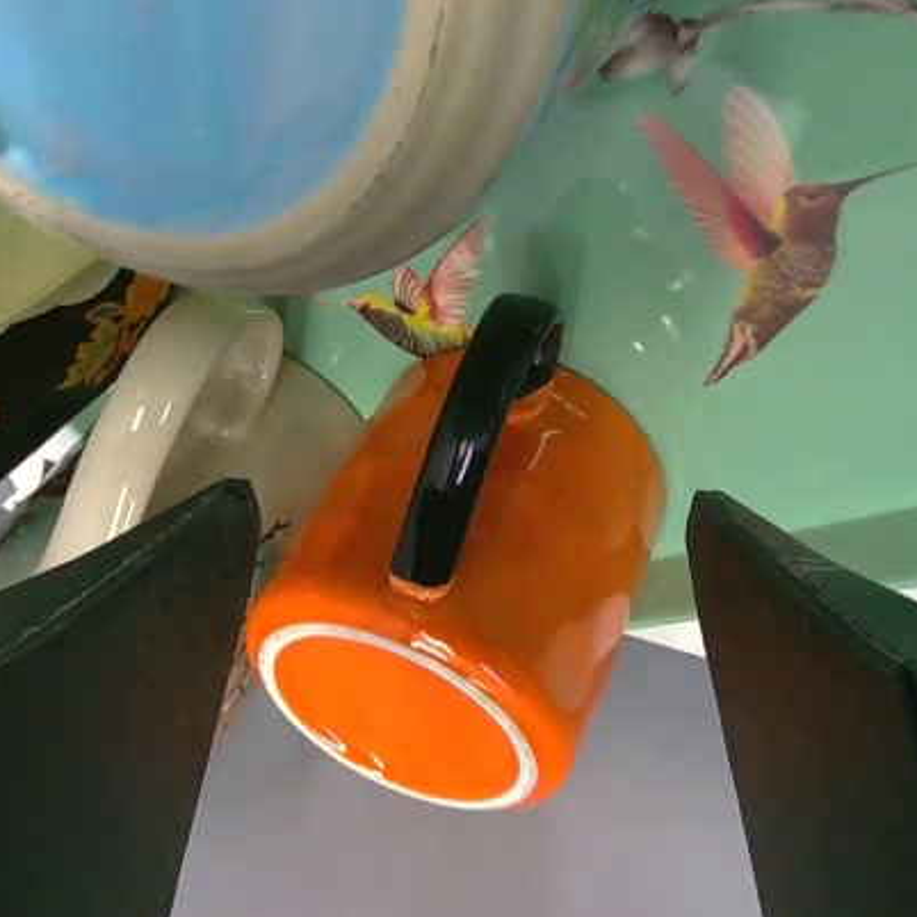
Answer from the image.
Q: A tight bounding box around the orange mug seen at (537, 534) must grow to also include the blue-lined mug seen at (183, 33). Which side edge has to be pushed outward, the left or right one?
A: left
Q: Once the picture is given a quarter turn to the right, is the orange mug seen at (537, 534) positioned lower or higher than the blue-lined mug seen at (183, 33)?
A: lower
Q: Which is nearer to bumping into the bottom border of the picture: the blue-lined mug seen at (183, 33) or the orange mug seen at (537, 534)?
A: the orange mug
